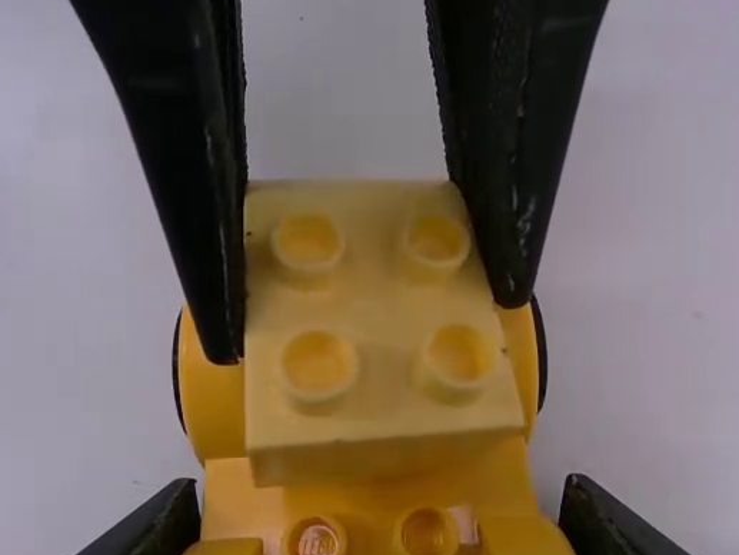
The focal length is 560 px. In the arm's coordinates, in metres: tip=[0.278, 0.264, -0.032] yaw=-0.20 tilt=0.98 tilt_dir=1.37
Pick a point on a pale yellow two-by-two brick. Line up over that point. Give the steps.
Pale yellow two-by-two brick: pixel (373, 299)
Going straight down, the gripper lands at: (383, 509)
Offset right in the image ≈ 0.000 m
Offset up in the image ≈ 0.020 m
Image right, in the arm's axes = (cos(yaw), sin(yaw)) = (cos(-0.20), sin(-0.20)) = (0.980, -0.199)
Image up, in the arm's axes = (-sin(yaw), cos(yaw)) = (0.199, 0.980)
Move = offset right · image right + offset up · image up = 0.000 · (0.980, -0.199) + 0.020 · (0.199, 0.980) = (0.004, 0.020) m
Target = tip + move = (0.278, 0.264) + (0.004, 0.020) = (0.282, 0.284) m
Distance to move = √(0.004² + 0.020²) = 0.02040 m
Lined up before the move (within 0.02 m)? 0.02040 ≥ 0.02, so no
